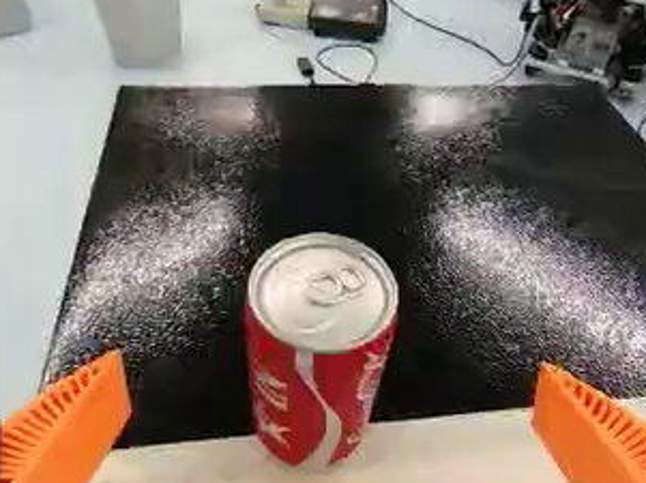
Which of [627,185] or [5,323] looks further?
[5,323]

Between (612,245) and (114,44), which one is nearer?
(612,245)

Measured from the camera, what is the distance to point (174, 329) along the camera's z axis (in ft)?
1.010

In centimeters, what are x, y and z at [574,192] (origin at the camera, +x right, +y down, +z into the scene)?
(20.2, -3.9, 40.8)

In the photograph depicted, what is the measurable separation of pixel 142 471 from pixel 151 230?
0.169 m

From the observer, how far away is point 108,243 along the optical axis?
35.4cm

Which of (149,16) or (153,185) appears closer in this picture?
(153,185)

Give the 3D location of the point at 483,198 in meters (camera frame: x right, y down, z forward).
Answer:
(0.126, -0.033, 0.400)

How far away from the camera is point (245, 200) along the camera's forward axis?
1.276 ft

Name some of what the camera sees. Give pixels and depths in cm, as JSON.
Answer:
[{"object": "red can", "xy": [320, 353], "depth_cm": 17.5}]

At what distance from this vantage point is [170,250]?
352 millimetres

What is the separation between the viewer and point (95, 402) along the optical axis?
0.508 ft

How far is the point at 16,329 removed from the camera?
120.1 centimetres

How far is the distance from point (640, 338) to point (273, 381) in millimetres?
241

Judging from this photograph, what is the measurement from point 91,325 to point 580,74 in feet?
7.714

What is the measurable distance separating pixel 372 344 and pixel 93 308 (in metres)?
0.208

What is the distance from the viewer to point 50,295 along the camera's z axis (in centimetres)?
128.1

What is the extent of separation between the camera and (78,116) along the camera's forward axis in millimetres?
1825
